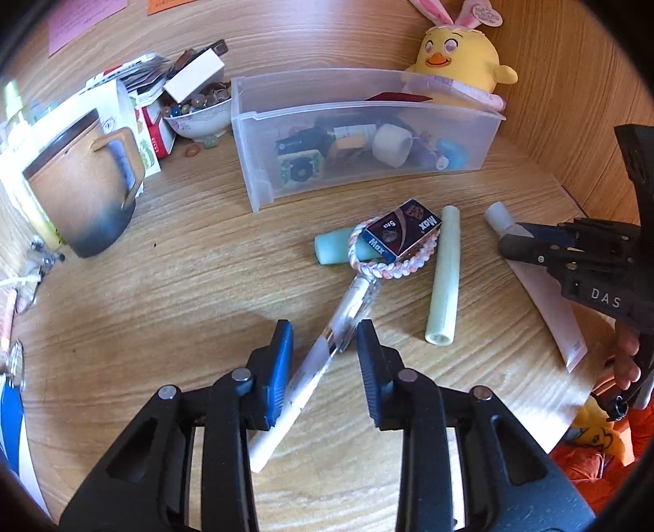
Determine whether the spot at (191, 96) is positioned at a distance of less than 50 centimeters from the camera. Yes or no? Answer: yes
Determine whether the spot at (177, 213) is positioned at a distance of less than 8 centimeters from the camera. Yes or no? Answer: no
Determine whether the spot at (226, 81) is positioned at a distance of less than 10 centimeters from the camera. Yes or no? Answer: no
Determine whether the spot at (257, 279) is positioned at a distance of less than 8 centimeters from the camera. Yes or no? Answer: no
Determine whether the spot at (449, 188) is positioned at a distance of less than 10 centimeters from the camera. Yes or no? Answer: no
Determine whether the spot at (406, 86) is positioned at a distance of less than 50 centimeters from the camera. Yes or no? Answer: yes
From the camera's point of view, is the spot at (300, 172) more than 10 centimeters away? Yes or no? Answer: yes
